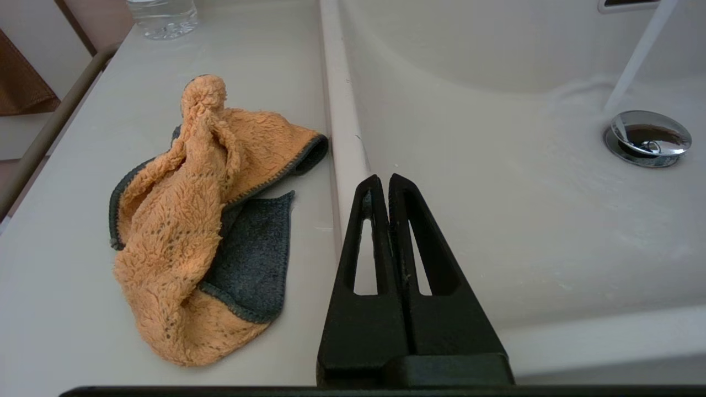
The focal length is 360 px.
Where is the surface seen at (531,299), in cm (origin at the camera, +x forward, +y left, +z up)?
(23.1, -11.5, -6.2)

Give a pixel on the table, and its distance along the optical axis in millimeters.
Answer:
[66,308], 200 millimeters

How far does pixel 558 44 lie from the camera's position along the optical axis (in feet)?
1.18

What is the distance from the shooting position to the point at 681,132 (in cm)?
31.4

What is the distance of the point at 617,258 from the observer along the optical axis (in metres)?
0.25

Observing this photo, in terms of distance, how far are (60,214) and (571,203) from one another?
1.230 feet

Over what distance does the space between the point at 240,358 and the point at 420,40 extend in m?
0.33

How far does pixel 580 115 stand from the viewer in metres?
0.35

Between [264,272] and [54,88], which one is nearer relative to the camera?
[264,272]

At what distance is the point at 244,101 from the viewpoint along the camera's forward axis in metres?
0.32

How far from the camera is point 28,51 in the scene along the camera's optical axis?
45.8 centimetres

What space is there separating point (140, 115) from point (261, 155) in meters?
0.16

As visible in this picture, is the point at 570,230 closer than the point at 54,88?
Yes

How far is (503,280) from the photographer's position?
0.783 ft

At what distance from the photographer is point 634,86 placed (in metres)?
0.38

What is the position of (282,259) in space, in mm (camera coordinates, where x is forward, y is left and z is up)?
(213, 42, -33)

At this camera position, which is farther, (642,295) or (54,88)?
(54,88)
